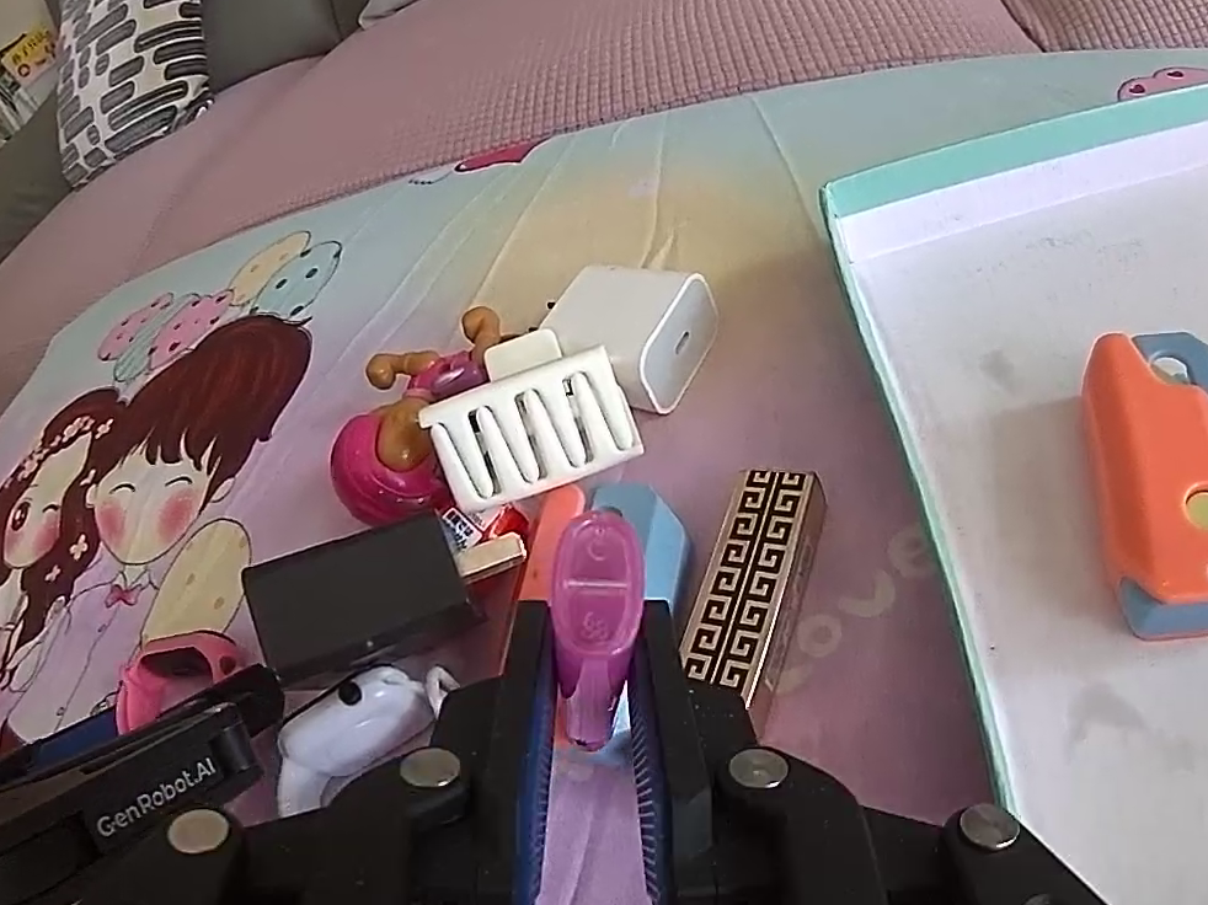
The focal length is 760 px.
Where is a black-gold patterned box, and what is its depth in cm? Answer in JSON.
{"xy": [753, 592], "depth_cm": 16.3}
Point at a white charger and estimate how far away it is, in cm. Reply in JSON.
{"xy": [643, 331], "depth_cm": 21.5}
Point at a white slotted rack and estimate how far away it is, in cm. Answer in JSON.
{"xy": [530, 424], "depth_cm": 18.8}
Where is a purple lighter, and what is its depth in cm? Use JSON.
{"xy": [596, 600], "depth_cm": 10.2}
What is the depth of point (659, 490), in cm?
20.8
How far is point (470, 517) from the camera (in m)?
0.207
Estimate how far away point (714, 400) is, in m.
0.220
